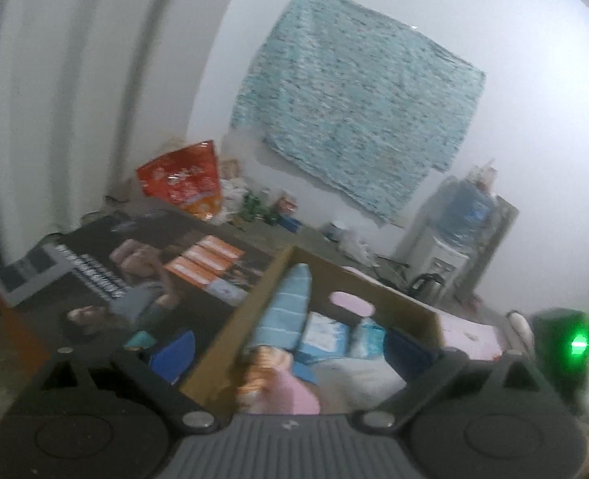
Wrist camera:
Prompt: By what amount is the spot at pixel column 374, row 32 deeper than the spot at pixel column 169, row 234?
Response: 2.6 feet

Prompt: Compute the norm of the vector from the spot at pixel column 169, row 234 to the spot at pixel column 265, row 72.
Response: 4.6 feet

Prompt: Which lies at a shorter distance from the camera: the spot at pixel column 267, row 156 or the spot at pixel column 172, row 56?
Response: the spot at pixel column 172, row 56

